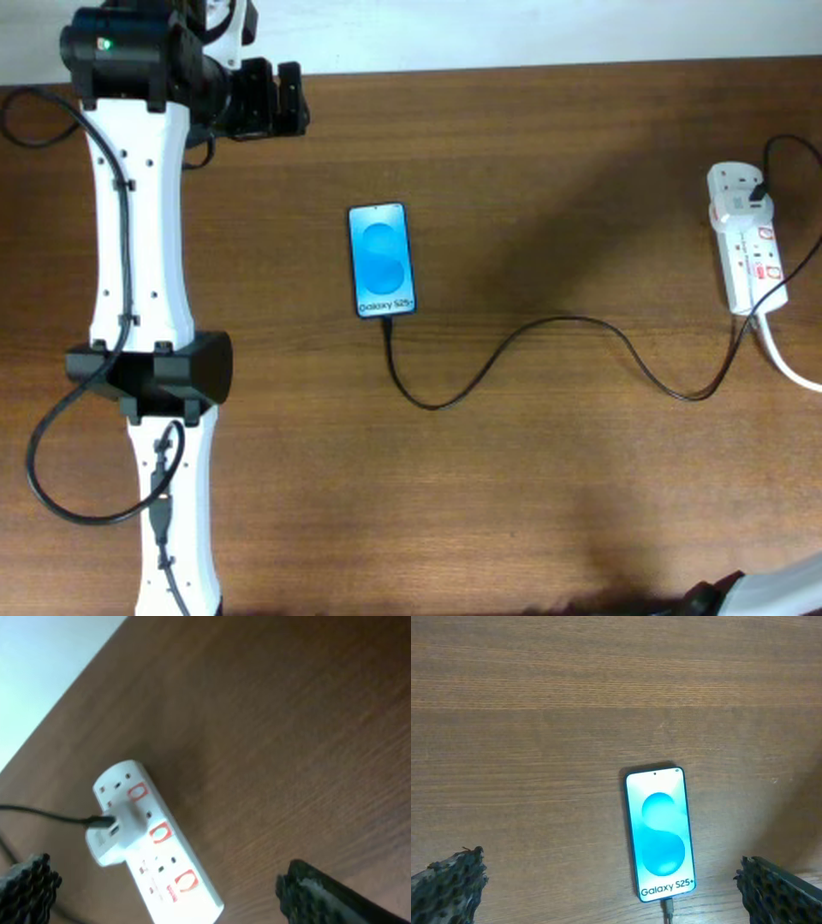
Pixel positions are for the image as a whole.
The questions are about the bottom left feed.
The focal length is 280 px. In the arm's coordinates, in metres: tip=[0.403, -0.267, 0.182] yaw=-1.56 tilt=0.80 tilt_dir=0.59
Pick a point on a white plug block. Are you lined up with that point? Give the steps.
White plug block: at (105, 840)
Going straight down, the gripper lands at: (274, 845)
Error right in the image ≈ -0.156 m
Error up in the image ≈ 0.003 m
Image right, in the arm's axes = (cos(yaw), sin(yaw)) = (cos(-1.56), sin(-1.56)) = (0.011, -1.000)
Image up, in the arm's axes = (-sin(yaw), cos(yaw)) = (1.000, 0.011)
Move = error right × image right + error up × image up = -0.156 × (0.011, -1.000) + 0.003 × (1.000, 0.011) = (0.001, 0.156) m
Target = tip + move = (0.403, -0.267) + (0.001, 0.156) = (0.404, -0.111) m
Distance to move = √(0.001² + 0.156²) = 0.156 m
Lined up (within 0.02 m)? 0.156 ≥ 0.02, so no
